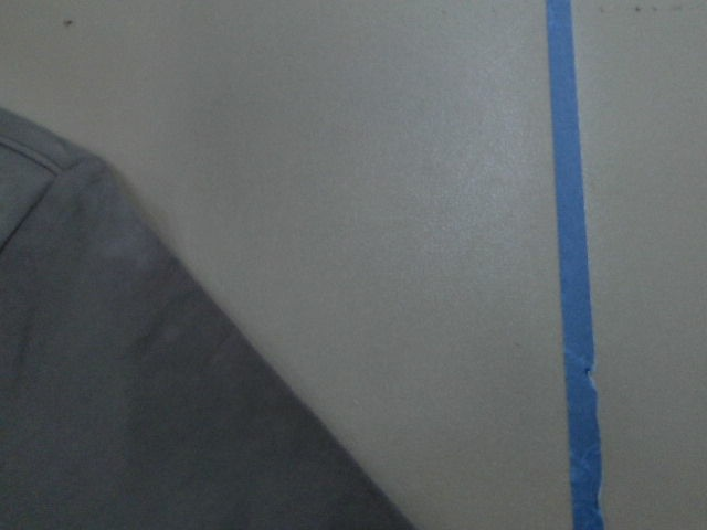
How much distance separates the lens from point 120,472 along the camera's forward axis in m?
0.174

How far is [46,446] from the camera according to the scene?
179 mm

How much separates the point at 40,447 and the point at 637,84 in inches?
10.26

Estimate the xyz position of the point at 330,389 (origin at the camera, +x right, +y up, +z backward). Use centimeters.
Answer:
(-0.8, -4.4, -17.7)

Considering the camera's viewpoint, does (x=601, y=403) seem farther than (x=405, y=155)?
No

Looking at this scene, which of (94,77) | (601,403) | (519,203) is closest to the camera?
(601,403)

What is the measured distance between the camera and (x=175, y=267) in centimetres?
19.4

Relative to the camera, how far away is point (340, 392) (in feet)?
0.580

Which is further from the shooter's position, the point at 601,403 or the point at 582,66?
the point at 582,66

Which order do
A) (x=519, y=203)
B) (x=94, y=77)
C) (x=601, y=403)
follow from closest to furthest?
(x=601, y=403)
(x=519, y=203)
(x=94, y=77)

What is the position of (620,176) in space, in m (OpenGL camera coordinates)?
(0.099, 0.033, -0.190)

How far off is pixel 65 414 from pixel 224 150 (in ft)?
0.375

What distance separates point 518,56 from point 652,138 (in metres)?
0.061

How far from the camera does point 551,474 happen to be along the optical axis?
0.164m

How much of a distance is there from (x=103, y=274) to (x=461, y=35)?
0.173 m

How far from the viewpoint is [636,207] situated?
0.187m

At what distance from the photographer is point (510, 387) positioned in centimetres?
17.3

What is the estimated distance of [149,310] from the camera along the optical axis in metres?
0.190

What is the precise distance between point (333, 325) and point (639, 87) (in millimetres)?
151

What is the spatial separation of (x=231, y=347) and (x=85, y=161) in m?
0.101

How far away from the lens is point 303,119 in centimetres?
20.8

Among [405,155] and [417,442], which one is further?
[405,155]

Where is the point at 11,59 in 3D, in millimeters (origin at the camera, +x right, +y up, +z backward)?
(-154, 92, -227)
